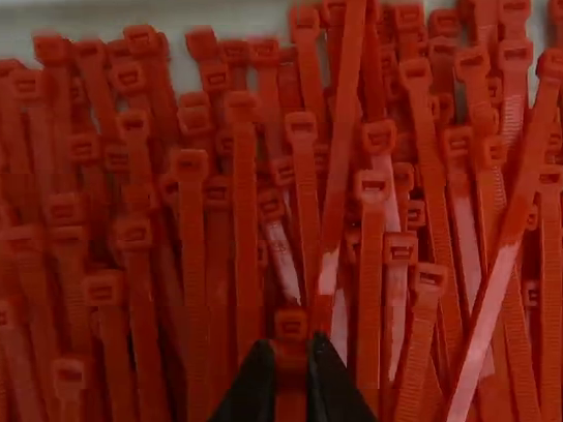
[INFO] nearest to cam (the spot at pixel 235,401|the spot at pixel 322,127): spot at pixel 235,401
[INFO] distance between the spot at pixel 242,325 and the spot at pixel 322,127 (cm): 6.0
[INFO] depth of the spot at pixel 481,151 (cm): 10.8
